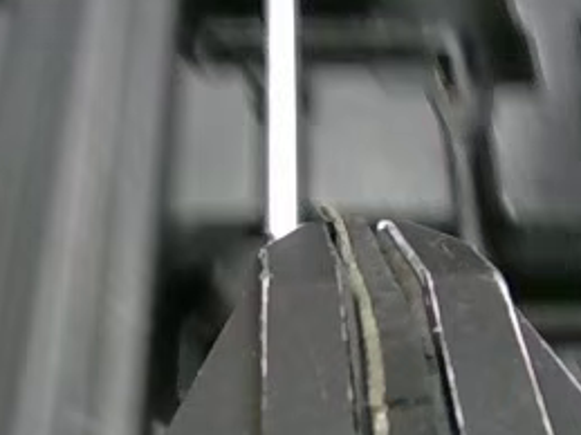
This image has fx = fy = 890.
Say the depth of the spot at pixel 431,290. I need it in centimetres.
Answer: Somewhere near 7.1 centimetres.
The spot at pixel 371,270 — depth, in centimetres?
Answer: Its depth is about 7.5 centimetres.
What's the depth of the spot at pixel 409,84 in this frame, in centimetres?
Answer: Estimated at 14.8 centimetres.
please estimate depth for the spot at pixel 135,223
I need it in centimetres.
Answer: Around 12.1 centimetres.
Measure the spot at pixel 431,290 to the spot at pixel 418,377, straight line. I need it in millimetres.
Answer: approx 10 millimetres
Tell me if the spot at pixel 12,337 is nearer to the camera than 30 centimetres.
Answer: yes
